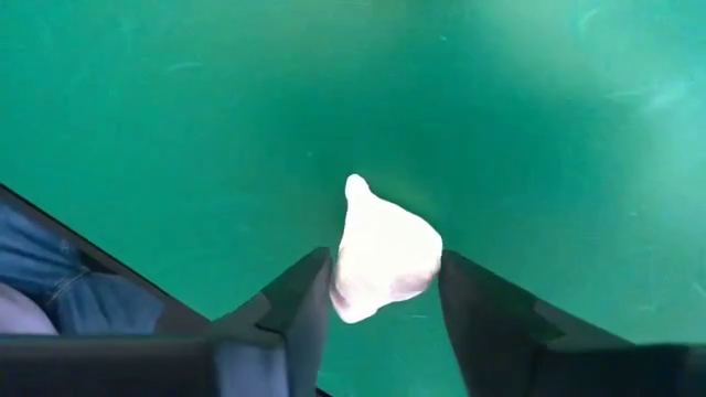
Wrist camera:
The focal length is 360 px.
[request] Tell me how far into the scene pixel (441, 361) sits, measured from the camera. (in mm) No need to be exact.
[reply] 143 mm
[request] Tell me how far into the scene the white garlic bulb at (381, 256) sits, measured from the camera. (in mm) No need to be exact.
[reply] 107 mm
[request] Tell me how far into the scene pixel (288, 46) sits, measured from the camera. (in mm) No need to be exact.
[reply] 97 mm
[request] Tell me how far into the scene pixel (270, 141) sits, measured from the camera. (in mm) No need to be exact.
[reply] 111 mm
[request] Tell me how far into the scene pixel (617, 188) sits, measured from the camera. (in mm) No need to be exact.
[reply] 98 mm
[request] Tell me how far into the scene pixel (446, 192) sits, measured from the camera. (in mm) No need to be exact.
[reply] 108 mm
